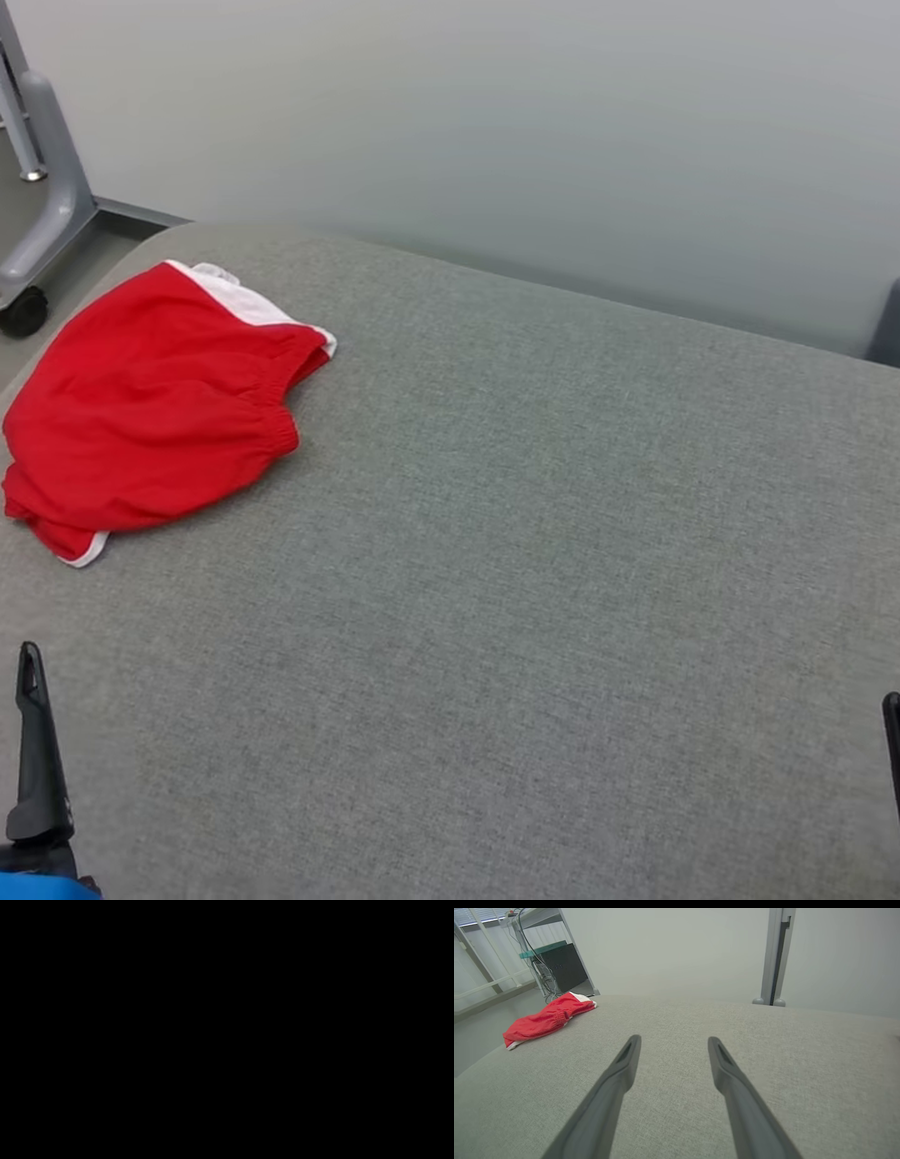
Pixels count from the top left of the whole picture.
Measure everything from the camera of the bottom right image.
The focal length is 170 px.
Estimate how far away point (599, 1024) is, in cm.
39.7
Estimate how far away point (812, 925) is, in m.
0.441
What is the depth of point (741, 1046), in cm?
25.6
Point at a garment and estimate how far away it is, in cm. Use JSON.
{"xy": [548, 1018], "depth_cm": 39.4}
